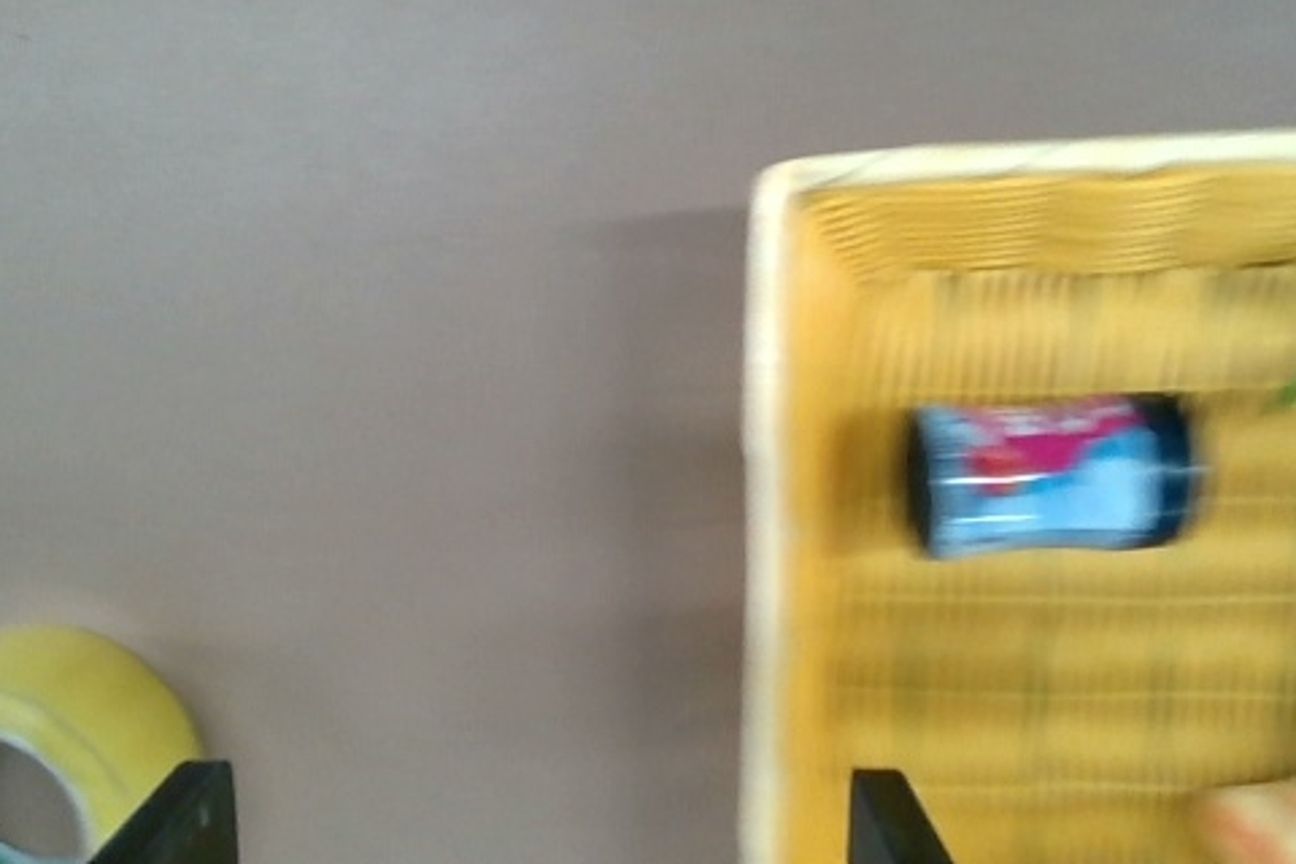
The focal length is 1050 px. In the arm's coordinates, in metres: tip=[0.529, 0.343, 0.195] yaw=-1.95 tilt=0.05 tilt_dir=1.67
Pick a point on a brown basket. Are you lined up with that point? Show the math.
Brown basket: at (1057, 697)
Going straight down, the gripper lands at: (608, 507)
Offset right in the picture ≈ 0.155 m
Offset up in the picture ≈ -0.067 m
Picture right, in the arm's axes = (cos(yaw), sin(yaw)) = (cos(-1.95), sin(-1.95)) = (-0.370, -0.929)
Picture up, in the arm's axes = (-sin(yaw), cos(yaw)) = (0.929, -0.370)
Move = offset right × picture right + offset up × picture up = 0.155 × (-0.370, -0.929) + (-0.067) × (0.929, -0.370) = (-0.120, -0.119) m
New position = tip + move = (0.529, 0.343) + (-0.120, -0.119) = (0.409, 0.224) m
Distance to move = √((-0.120)² + (-0.119)²) = 0.169 m
Lined up (within 0.02 m)? 0.169 ≥ 0.02, so no
